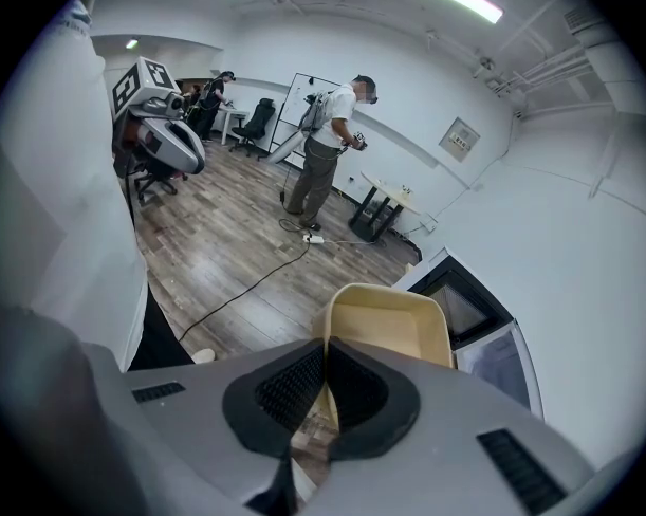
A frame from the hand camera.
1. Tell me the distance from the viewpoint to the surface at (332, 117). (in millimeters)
approximately 1003 mm
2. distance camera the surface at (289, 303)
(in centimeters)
approximately 114.0 cm
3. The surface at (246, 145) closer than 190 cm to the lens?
no
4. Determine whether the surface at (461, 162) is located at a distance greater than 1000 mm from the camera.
yes
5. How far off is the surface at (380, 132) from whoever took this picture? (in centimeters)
approximately 203.4 cm
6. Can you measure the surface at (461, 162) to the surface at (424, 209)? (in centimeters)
approximately 98.8 cm
